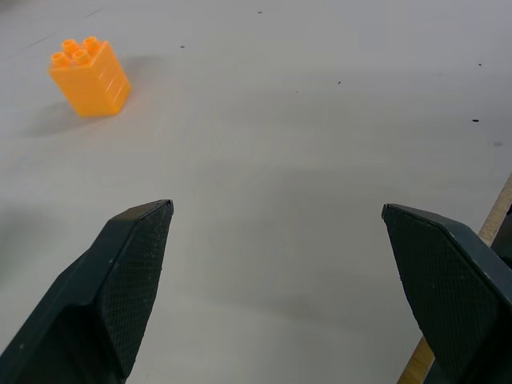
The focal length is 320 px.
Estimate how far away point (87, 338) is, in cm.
5.9
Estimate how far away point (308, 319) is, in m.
0.113
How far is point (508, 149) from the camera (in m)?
0.153
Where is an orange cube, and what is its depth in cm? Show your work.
Position in the image: (88, 72)
Endpoints: (70, 39), (107, 115)
Size in the image = sqrt((107 - 70)**2 + (115 - 39)**2) = 85 px
Physical size ~ 5.8 cm
Distance = focal length * physical size / size in the image = 320 * 5.8 / 85 = 21.8 cm
